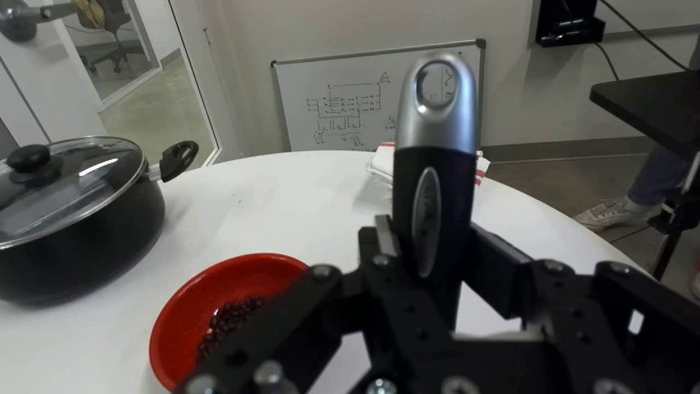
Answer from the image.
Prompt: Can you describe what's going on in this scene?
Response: A black gripper is holding the black and silver handle of a utensil above a white table. On the table are a black pot with a glass lid and a red bowl with small dark pieces in it. Behind it, a whiteboard leans against the wall, and someone's leg and shoe can be seen off to the right.

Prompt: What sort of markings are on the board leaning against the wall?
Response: Dark hand-drawn lines and scribbles

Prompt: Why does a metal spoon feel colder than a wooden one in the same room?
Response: Metal conducts heat away from your hand faster than wood does.

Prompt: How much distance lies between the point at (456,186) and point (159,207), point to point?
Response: ~20.8 inches

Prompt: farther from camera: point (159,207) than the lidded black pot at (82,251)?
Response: yes

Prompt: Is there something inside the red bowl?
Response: Yes, small dark pieces

